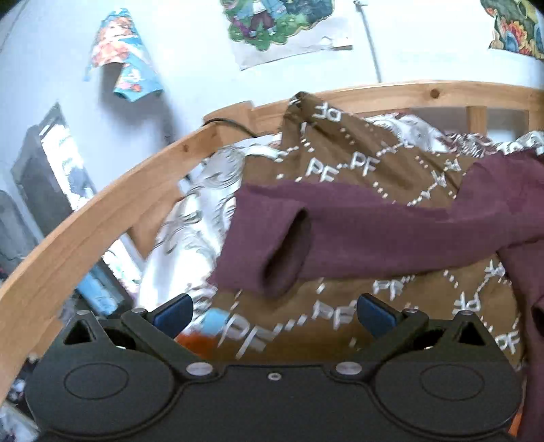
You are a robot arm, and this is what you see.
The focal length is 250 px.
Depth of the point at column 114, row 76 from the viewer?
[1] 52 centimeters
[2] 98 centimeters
1
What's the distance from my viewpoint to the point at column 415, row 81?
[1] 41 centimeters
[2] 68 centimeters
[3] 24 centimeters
1
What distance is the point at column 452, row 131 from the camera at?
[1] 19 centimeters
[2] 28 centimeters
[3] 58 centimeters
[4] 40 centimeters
4
